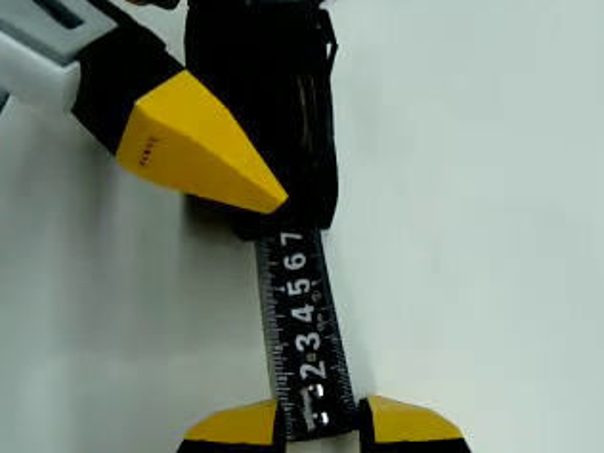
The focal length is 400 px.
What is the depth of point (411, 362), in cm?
13.1
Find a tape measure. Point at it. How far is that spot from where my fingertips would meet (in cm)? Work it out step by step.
Where the fingertips would meet: pixel (339, 395), depth ≈ 12.5 cm
Tape measure: pixel (310, 377), depth ≈ 11.9 cm
Ahead = object depth - fingertip depth = 11.9 - 12.5 = -0.6 cm
Right of the fingertips ≈ -0.9 cm
Down from the fingertips ≈ -1.0 cm
Distance = sqrt(ahead^2 + right^2 + down^2) = sqrt((-0.6)^2 + (-0.9)^2 + (-1.0)^2) = 1.5 cm
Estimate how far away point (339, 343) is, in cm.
12.7
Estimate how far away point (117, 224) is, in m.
0.17
